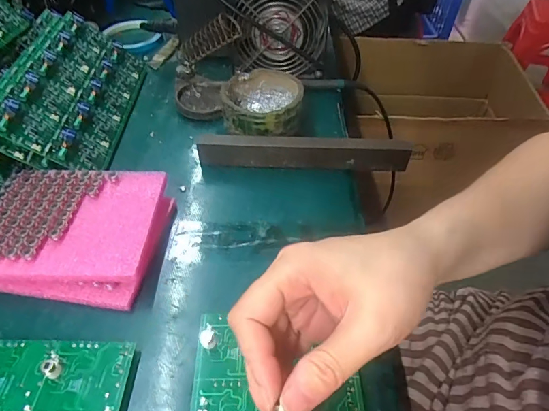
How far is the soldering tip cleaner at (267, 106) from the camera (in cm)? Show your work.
Edges: (220, 95), (303, 95)
Actual span: about 9.2 cm
Apparent span = 303 - 220 = 83 px
Focal length: about 380 px
Depth = focal length * actual span / apparent span = 380 * 9.2 / 83 = 42.1 cm
